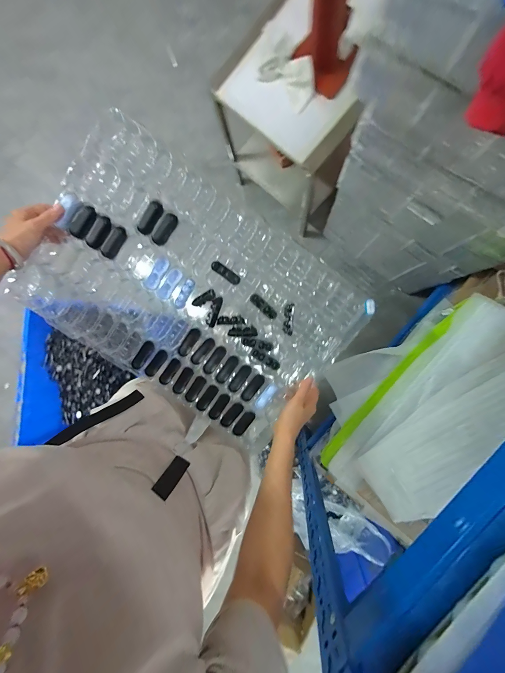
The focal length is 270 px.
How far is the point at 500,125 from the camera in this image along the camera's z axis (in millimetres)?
349

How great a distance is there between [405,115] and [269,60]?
0.479 metres

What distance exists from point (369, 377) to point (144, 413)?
597 mm

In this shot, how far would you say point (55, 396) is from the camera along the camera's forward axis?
1.113 metres

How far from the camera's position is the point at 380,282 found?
1220 millimetres

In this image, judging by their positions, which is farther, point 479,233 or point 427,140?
point 479,233

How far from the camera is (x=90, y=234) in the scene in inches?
19.63

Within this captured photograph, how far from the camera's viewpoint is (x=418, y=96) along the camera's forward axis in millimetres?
467

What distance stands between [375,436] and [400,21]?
74.6 centimetres

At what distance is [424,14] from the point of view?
1.244 feet

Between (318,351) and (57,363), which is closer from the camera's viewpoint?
(318,351)

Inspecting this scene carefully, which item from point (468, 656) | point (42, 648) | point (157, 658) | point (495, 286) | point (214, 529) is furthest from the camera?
point (495, 286)

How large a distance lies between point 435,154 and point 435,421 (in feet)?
1.718

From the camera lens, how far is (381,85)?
0.498 m

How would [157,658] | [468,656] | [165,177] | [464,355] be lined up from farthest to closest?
[464,355]
[165,177]
[468,656]
[157,658]

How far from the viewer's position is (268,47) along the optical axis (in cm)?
76.8

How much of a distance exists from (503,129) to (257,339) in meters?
0.453

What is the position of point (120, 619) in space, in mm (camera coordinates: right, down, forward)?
(-89, 191, 182)

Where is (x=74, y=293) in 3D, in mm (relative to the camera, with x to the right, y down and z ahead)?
(-342, -82, 529)

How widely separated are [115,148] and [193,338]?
37.0 cm

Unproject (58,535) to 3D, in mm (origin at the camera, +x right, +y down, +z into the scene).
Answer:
(-143, 147, 201)

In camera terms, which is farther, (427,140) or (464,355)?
(464,355)

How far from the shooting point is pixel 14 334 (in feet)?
5.085
